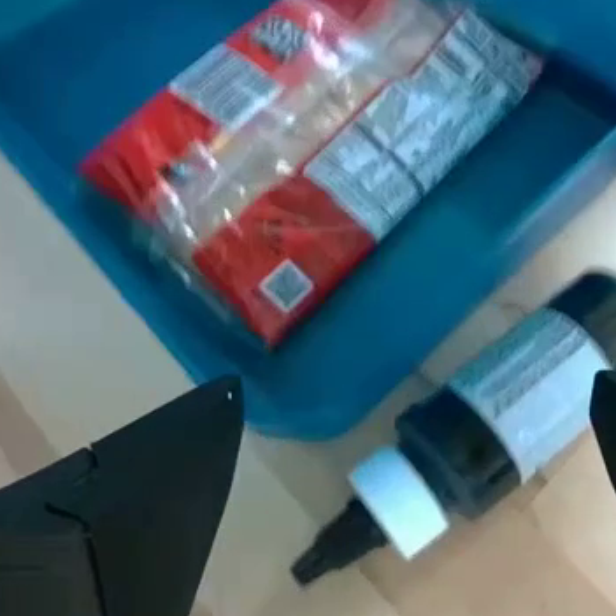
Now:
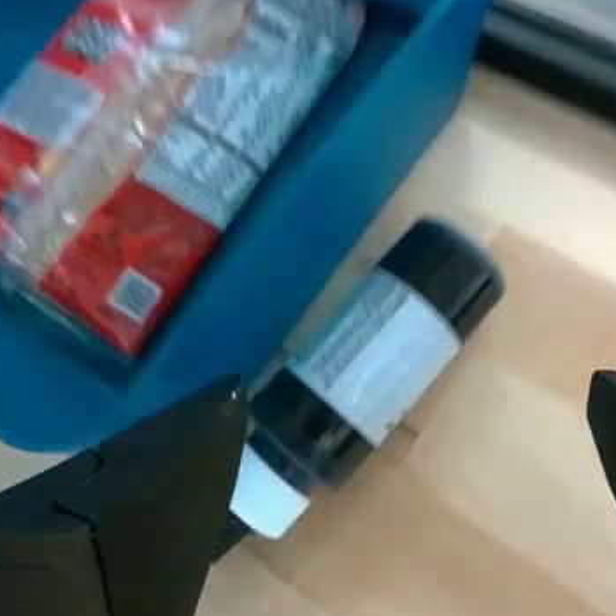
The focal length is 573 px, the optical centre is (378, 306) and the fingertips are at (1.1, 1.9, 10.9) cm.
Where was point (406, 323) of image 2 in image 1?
[579, 365]
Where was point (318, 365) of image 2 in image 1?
[488, 391]
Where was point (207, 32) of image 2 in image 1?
[394, 53]
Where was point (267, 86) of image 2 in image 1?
[445, 115]
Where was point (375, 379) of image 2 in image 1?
[542, 415]
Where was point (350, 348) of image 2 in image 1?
[524, 379]
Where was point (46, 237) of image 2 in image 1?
[207, 212]
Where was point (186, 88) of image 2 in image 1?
[371, 101]
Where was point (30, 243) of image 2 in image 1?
[190, 214]
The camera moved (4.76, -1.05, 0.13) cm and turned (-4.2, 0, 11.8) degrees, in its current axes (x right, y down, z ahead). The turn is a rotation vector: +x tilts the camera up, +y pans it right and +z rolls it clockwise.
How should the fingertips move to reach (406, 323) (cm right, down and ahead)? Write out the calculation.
Same point in image 1: (579, 365)
Lens distortion: small
Corrected for the turn = (579, 365) rotated by (4.2, 0, -11.8) degrees = (582, 281)
Shift in x = 582 - 406 = 176 px
Pixels from centre = 582 - 378 = 204 px
Depth = (focal length * move right - pixels from centre * move ahead) / shift = (573 * 4.76 - 204 * 0.13) / 176 = (2727.48 - 26.52) / 176 = 2700.96 / 176 = 15.3 cm
Right of the camera = (x - centre x) * depth / focal length = (406 - 378) * 15.3 / 573 = 0.7 cm
Down from the camera = (y - centre y) * depth / focal length = (323 - 306) * 15.3 / 573 = 0.5 cm
Offset = (right, down, depth) - fingertips = (0.7, 0.5, 15.3) - (1.1, 1.9, 10.9) = (-0.4, -1.4, 4.4) cm
Would closing now pinch that exact spot? no
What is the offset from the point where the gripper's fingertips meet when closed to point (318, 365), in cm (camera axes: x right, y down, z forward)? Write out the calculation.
Same point in image 1: (488, 391)
Lens distortion: small
Corrected for the turn = (488, 391) rotated by (4.2, 0, -11.8) degrees = (498, 325)
Shift in x = 498 - 318 = 180 px
Pixels from centre = 498 - 378 = 120 px
Depth = (focal length * move right - pixels from centre * move ahead) / shift = (573 * 4.76 - 120 * 0.13) / 180 = (2727.48 - 15.6) / 180 = 2711.88 / 180 = 15.1 cm
Right of the camera = (x - centre x) * depth / focal length = (318 - 378) * 15.1 / 573 = -1.6 cm
Down from the camera = (y - centre y) * depth / focal length = (365 - 306) * 15.1 / 573 = 1.6 cm
Offset = (right, down, depth) - fingertips = (-1.6, 1.6, 15.1) - (1.1, 1.9, 10.9) = (-2.7, -0.3, 4.2) cm
Would closing now pinch that exact spot? no
